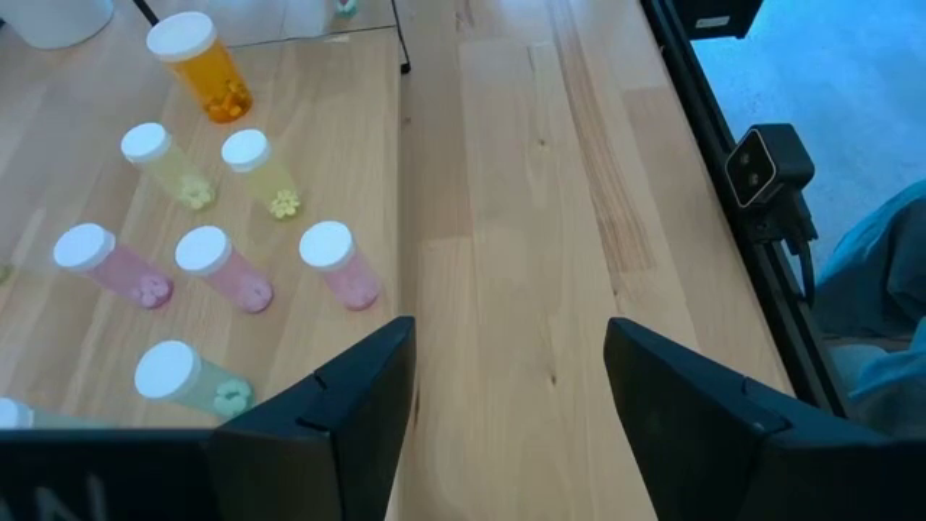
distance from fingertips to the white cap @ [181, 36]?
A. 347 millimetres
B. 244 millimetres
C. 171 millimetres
A. 347 millimetres
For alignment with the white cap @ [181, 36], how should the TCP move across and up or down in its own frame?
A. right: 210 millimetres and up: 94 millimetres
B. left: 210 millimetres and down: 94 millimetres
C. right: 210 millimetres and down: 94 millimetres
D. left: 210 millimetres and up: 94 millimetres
D. left: 210 millimetres and up: 94 millimetres
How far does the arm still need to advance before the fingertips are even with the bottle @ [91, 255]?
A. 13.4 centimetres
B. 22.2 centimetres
A. 13.4 centimetres
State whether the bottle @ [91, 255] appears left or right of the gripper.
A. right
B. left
B. left
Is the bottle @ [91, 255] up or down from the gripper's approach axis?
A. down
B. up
A. down
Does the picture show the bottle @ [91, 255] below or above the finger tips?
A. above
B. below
A. above
